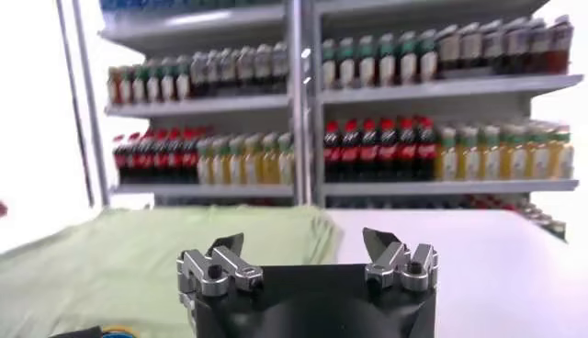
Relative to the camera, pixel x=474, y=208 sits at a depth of 1184 mm.
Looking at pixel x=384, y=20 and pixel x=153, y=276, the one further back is pixel x=384, y=20.
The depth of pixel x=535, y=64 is 1030 mm.
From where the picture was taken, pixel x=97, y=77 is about 2046 mm away.
